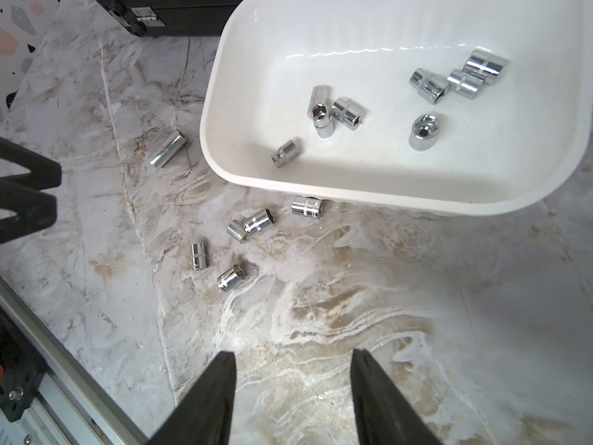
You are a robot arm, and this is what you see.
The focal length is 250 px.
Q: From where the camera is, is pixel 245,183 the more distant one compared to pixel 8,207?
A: yep
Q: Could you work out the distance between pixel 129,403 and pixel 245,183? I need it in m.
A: 0.258 m
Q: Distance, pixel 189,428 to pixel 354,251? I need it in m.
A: 0.175 m
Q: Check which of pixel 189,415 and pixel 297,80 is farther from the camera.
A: pixel 297,80
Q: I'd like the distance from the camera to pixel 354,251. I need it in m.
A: 0.216 m
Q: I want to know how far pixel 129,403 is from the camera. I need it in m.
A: 0.260 m
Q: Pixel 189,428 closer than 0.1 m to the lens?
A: yep
